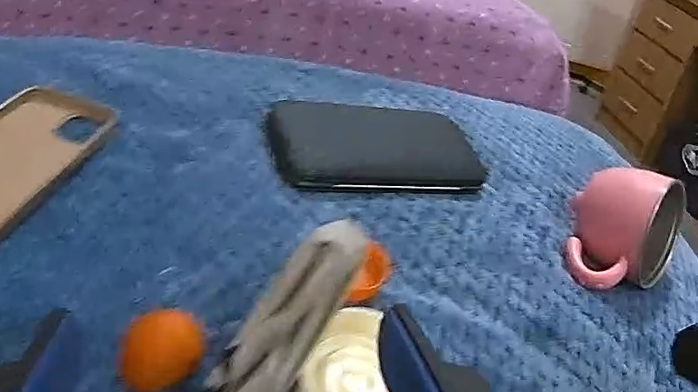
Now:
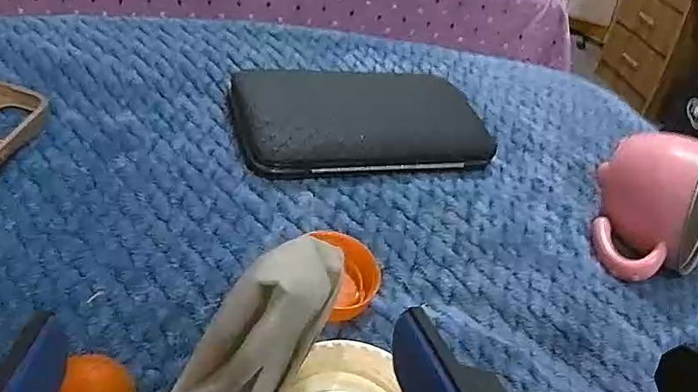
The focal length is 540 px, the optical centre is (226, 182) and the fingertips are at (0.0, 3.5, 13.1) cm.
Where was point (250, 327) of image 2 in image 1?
[305, 277]
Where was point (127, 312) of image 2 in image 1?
[193, 283]
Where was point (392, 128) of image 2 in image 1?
[401, 154]
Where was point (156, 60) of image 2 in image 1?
[205, 87]
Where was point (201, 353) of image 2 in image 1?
[274, 295]
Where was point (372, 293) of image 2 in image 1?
[380, 281]
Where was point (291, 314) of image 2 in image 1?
[335, 268]
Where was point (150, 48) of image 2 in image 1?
[199, 76]
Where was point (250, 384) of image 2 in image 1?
[298, 325]
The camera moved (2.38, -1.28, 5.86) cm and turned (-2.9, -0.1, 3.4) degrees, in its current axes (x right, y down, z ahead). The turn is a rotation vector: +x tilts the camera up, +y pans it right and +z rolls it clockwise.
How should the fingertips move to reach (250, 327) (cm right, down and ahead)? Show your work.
In image 1: (305, 277)
Lens distortion: small
With the camera's turn undone = (305, 277) rotated by (2.9, 0.1, -3.4) degrees = (310, 244)
Parallax in y = 244 − 327 = -83 px
Pixels from centre = 244 − 182 = 62 px
Depth = (focal length × move down − pixels from centre × move ahead) / parallax = (540 × (-1.28) − 62 × 5.86) / (-83) = (-691.2 − 363.32) / (-83) = -1054.52 / (-83) = 12.7 cm
Right of the camera = (x − centre x) × depth / focal length = (250 − 226) × 12.7 / 540 = 0.6 cm
Down from the camera = (y − centre y) × depth / focal length = (327 − 182) × 12.7 / 540 = 3.4 cm
From the fingertips = (right, down, depth) − fingertips = (0.6, 3.4, 12.7) − (0.0, 3.5, 13.1) = (0.6, -0.1, -0.4) cm
Is that point where the fingertips would close? yes
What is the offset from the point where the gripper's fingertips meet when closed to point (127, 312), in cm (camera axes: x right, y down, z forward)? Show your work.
In image 1: (193, 283)
Lens distortion: small
With the camera's turn undone = (193, 283) rotated by (2.9, 0.1, -3.4) degrees = (199, 257)
Parallax in x = 199 − 127 = 72 px
Pixels from centre = 199 − 226 = -27 px
Depth = (focal length × move right − pixels from centre × move ahead) / parallax = (540 × 2.38 − (-27) × 5.86) / 72 = (1285.2 − (-158.22)) / 72 = 1443.42 / 72 = 20.0 cm
Right of the camera ≈ -3.8 cm
Down from the camera ≈ 5.0 cm
From the fingertips = (right, down, depth) − fingertips = (-3.8, 5.0, 20.0) − (0.0, 3.5, 13.1) = (-3.8, 1.5, 6.9) cm
Is that point where the fingertips would close? no
